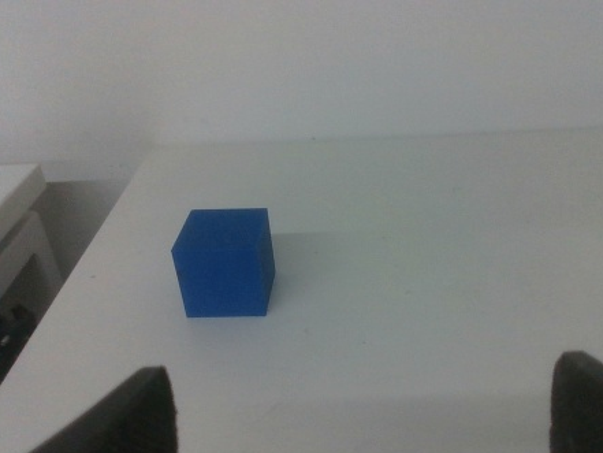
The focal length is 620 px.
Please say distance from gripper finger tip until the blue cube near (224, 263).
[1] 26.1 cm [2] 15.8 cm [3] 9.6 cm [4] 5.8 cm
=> 1
